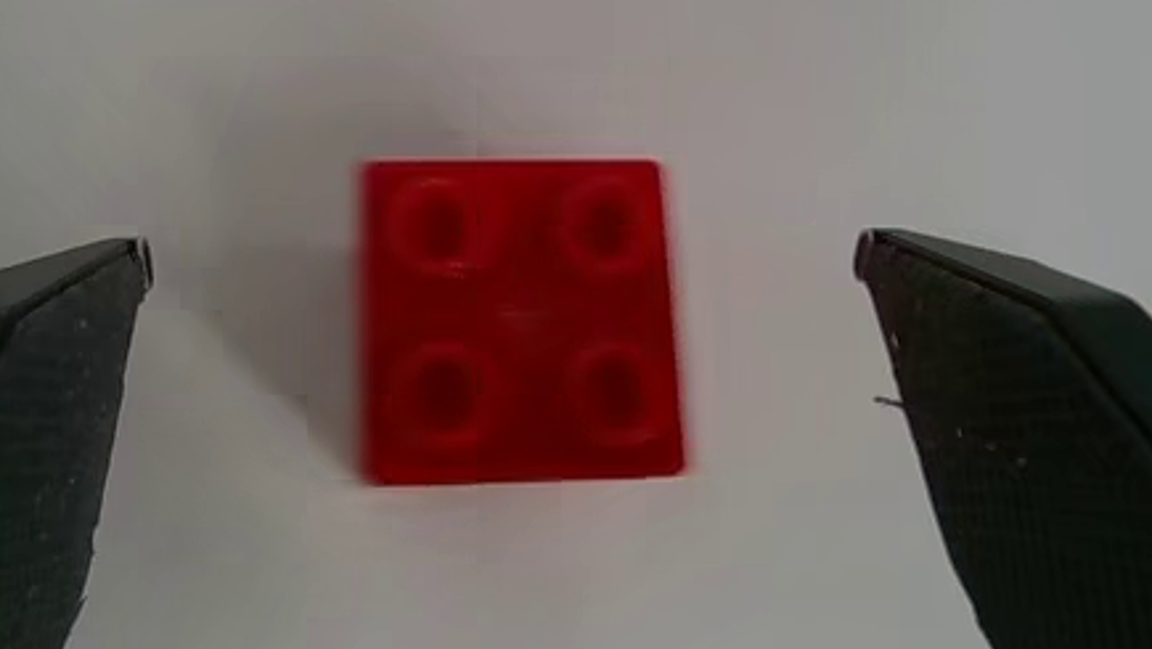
How wide does the hand have to open to take the red cube?
about 3.1 cm

